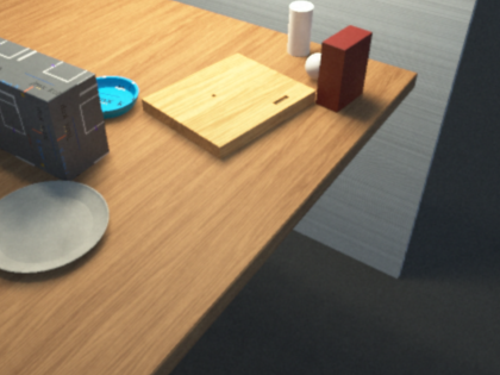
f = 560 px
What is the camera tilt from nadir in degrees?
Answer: 49
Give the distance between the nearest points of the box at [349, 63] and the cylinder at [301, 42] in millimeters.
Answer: 108
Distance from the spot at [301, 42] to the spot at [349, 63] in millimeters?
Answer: 177
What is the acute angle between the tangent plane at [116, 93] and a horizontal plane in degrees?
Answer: 2
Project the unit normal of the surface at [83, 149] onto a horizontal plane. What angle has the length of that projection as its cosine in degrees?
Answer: 0
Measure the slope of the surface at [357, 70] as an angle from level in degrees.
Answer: 90
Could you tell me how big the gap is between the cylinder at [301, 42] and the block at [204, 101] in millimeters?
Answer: 87
